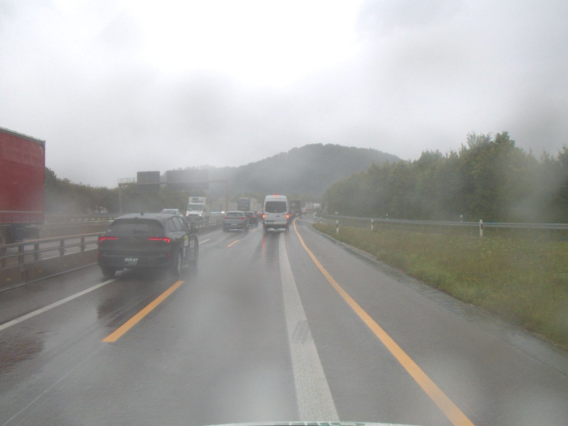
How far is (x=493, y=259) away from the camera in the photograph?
1701cm

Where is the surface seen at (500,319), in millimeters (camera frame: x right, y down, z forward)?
(3359, 1574, 8879)

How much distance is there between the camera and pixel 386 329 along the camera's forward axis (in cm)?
754

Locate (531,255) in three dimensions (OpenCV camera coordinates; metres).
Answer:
(7.33, 1.21, 16.92)

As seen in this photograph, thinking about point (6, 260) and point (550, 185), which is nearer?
point (6, 260)

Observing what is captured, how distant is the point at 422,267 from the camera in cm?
1472

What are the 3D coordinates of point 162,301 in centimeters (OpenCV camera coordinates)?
(-208, 144, 984)

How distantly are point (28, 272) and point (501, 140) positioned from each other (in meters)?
49.8

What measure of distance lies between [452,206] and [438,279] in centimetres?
4556

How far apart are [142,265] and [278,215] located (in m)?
29.9

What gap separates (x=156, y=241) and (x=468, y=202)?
47.1 meters

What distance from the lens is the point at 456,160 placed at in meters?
59.1

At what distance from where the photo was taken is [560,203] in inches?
1577

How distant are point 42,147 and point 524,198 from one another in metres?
35.6

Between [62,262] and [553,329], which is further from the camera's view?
[62,262]

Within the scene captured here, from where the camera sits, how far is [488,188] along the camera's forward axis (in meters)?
54.5

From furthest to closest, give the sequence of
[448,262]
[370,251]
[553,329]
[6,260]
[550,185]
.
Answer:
1. [550,185]
2. [370,251]
3. [448,262]
4. [6,260]
5. [553,329]

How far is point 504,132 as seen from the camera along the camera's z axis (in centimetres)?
5417

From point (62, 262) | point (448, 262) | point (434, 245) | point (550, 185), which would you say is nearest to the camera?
point (62, 262)

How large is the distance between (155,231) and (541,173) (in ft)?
122

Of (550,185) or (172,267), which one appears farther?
(550,185)

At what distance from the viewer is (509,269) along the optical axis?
14027 millimetres

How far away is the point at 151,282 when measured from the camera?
39.8 ft
